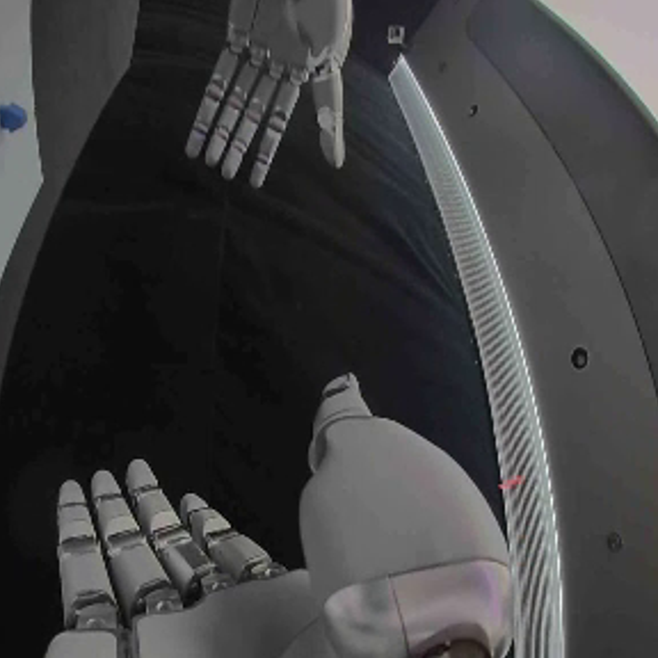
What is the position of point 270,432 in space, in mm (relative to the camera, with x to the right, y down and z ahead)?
(-133, 191, 676)

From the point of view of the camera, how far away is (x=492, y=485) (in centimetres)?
112.4

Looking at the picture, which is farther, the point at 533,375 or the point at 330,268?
the point at 533,375

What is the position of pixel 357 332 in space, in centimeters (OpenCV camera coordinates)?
(9.0, 0.8, 96.9)

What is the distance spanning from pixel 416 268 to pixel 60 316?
1.305 m

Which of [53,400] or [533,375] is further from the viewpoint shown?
[533,375]

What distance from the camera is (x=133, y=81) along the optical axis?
2.958ft

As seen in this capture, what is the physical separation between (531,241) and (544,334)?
1.333ft

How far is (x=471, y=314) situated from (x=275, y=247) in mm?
1090

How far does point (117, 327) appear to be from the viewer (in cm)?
56.5

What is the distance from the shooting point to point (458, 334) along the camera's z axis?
136.0cm

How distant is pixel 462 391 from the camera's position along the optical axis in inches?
47.58

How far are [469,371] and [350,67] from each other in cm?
213.4

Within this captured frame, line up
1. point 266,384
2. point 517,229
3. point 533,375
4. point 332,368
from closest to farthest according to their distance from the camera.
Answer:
point 266,384, point 332,368, point 533,375, point 517,229

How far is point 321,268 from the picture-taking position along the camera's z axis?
3.248 ft

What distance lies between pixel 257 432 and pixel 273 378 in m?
0.123

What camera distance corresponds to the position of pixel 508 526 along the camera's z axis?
104.8cm

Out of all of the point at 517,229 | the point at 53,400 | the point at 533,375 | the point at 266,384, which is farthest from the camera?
the point at 517,229

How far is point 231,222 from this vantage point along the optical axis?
2.827 ft

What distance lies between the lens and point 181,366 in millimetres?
616

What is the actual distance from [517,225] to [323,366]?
1315 millimetres

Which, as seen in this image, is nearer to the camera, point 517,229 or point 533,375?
point 533,375

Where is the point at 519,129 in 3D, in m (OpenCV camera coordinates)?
(1.146, -0.991, 1.559)
